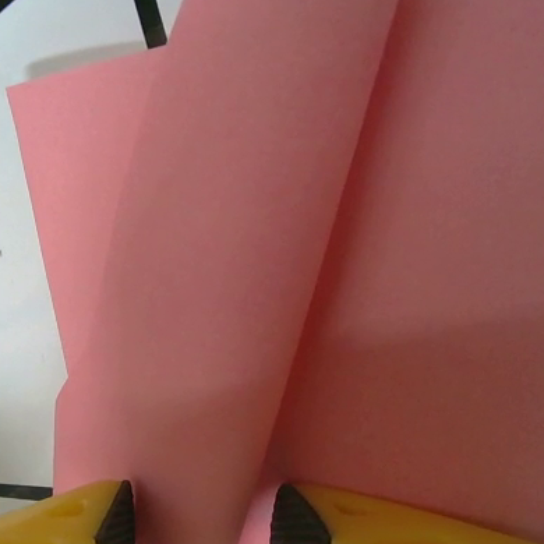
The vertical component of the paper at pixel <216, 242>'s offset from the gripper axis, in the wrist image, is 4.6cm up.
